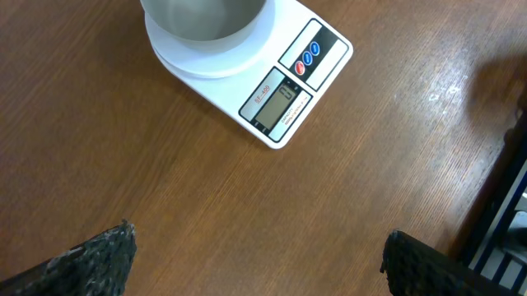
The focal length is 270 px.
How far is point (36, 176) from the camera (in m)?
0.303
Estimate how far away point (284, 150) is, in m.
0.307
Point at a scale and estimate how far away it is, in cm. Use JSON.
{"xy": [264, 79], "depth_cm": 29.5}
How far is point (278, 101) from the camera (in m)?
0.295
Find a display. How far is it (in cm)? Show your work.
Position in the image: (284, 94)
Edge pixels: (262, 124), (289, 88)
Span in pixels = sqrt((289 - 262)**2 + (124 - 88)**2) = 45 px
True span ~ 5.1 cm
Depth = focal length * true span / span in pixels = 270 * 5.1 / 45 = 30.6 cm
